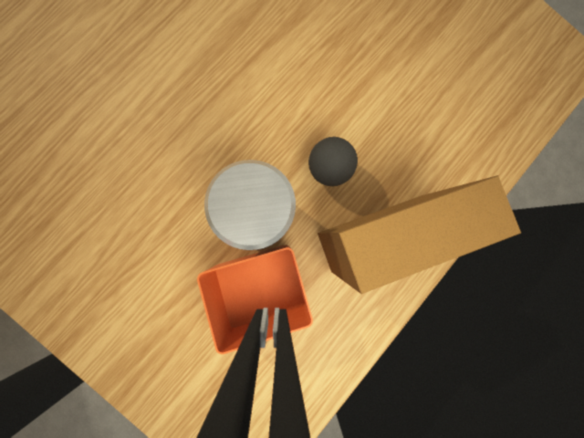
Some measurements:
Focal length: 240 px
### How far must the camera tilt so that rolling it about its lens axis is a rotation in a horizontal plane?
5°

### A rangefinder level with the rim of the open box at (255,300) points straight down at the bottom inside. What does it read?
6.0 centimeters

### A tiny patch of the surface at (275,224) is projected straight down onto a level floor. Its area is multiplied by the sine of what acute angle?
90°

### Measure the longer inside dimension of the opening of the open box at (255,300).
9.4 centimeters

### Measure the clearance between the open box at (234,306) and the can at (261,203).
0.8 centimeters

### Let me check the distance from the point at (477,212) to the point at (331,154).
13.9 centimeters

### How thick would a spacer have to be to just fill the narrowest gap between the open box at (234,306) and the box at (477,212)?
3.8 centimeters

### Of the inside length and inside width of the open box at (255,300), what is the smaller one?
7.7 centimeters

